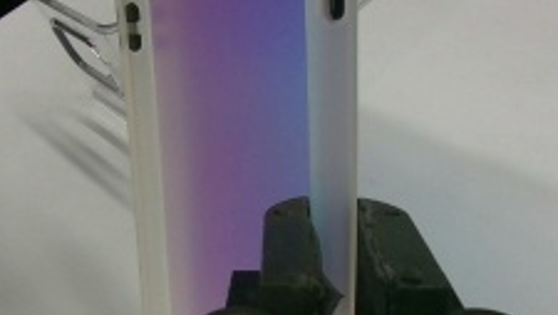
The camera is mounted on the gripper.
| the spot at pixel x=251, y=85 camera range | 11 centimetres |
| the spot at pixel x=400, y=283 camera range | 7 centimetres |
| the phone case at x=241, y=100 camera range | 11 centimetres |
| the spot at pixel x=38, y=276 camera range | 24 centimetres |
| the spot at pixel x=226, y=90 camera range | 11 centimetres |
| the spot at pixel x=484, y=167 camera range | 22 centimetres |
